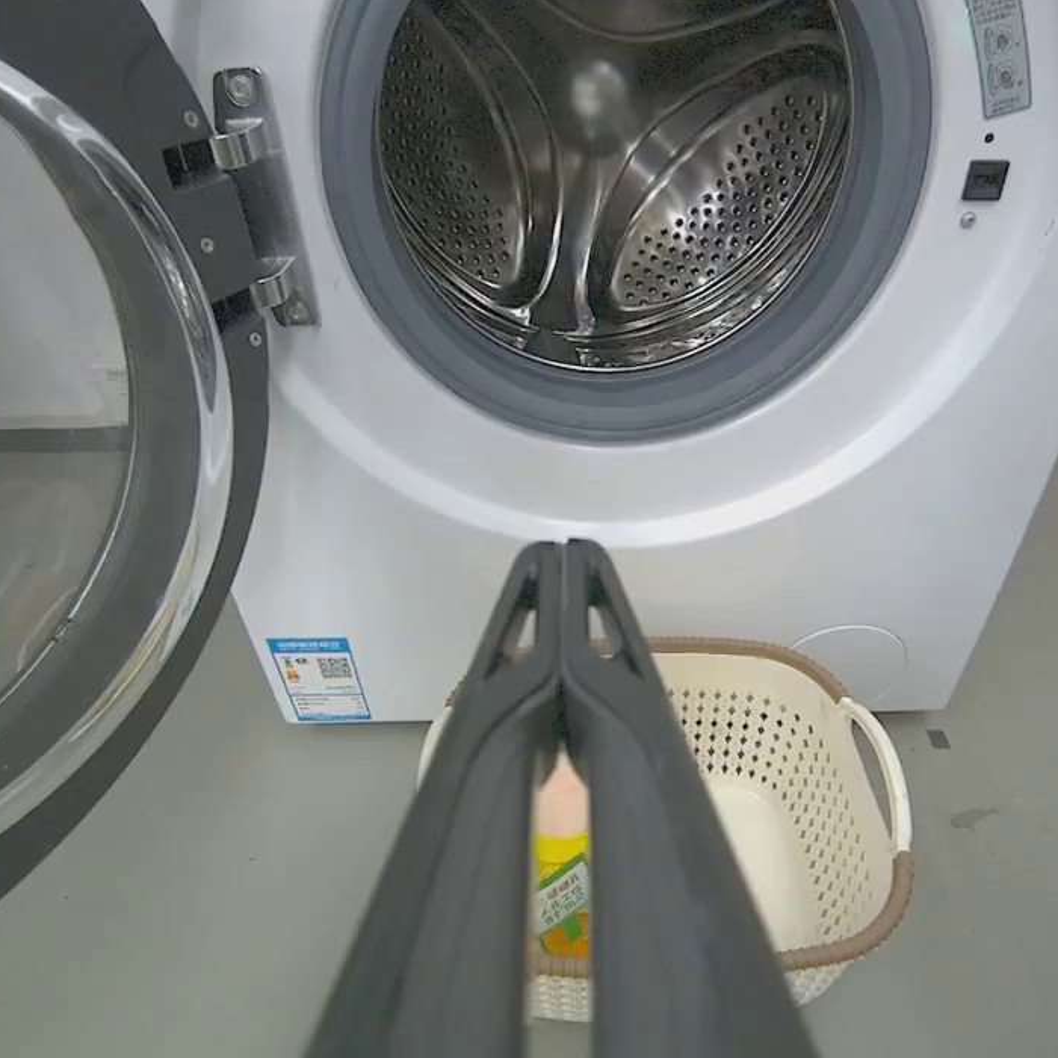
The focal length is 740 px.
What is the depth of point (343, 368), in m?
0.480
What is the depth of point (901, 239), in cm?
43.0
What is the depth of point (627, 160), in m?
0.721
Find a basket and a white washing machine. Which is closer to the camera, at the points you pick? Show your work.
Basket: pixel (765, 709), depth ≈ 59.0 cm
White washing machine: pixel (168, 301), depth ≈ 26.9 cm
Depths: 26.9 < 59.0
Answer: white washing machine
